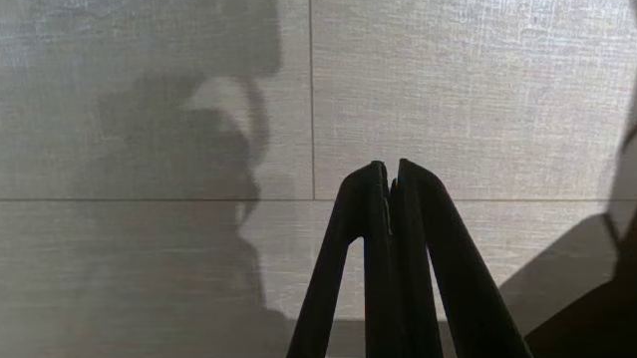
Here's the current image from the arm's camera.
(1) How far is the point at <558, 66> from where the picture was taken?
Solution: 42.2 cm
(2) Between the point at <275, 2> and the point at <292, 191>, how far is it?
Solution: 12.9 cm
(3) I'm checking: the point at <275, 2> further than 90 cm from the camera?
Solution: no
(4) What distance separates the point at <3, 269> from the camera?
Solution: 49.6 cm
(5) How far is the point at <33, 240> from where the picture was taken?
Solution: 48.5 cm
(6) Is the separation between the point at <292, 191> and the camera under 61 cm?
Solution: yes
